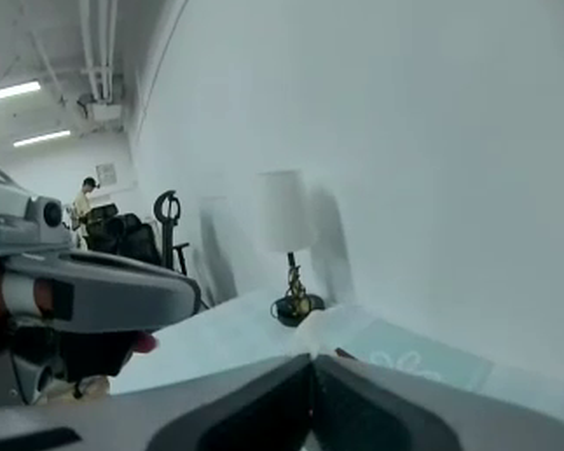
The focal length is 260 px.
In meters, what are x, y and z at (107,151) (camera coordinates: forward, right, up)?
(4.925, -3.639, 1.502)

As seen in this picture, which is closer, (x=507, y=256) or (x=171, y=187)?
(x=507, y=256)

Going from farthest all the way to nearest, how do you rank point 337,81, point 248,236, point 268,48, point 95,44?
point 95,44, point 248,236, point 268,48, point 337,81

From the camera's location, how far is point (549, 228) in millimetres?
266

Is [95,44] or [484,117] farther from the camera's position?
[95,44]

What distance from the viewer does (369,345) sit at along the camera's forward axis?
52.2 cm

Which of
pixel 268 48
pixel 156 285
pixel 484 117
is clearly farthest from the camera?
pixel 268 48

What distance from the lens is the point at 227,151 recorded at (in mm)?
1072

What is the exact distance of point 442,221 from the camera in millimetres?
413

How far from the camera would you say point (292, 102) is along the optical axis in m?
0.66

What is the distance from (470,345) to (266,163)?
74.8 cm

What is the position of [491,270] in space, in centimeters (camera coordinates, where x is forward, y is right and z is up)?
(35.5, 34.5, -7.7)

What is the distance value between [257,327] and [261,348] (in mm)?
89

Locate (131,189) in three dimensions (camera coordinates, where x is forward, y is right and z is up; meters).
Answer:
(5.276, -3.199, 0.742)

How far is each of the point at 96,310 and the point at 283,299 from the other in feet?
2.00

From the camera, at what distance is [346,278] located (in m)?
0.67

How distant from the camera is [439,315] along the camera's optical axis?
0.46m

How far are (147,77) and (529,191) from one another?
2847 mm

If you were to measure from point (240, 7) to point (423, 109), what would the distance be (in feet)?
2.52

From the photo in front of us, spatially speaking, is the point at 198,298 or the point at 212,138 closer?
the point at 198,298

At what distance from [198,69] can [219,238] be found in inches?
34.71

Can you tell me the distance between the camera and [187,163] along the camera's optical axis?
5.358ft

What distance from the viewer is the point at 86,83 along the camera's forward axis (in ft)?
10.60
